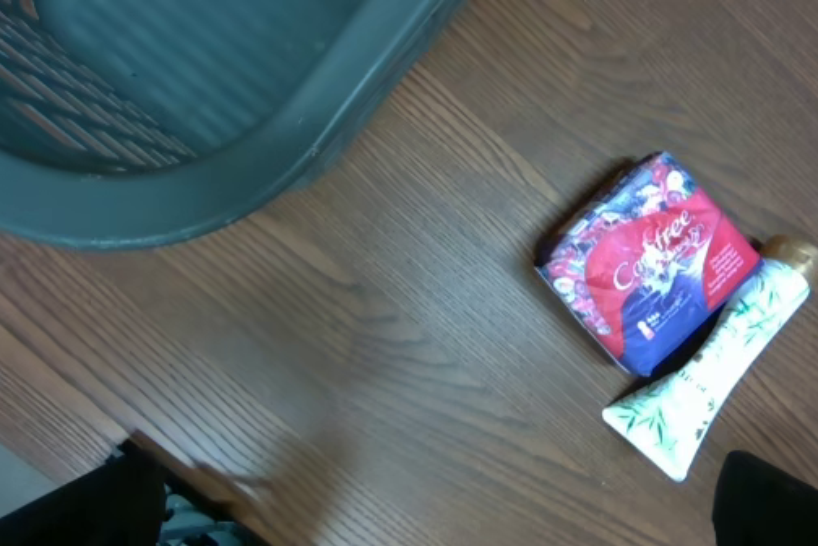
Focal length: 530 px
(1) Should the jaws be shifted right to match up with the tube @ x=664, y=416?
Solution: yes
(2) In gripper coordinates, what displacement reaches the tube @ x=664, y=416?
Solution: right: 17.8 cm / down: 18.9 cm / forward: 24.9 cm
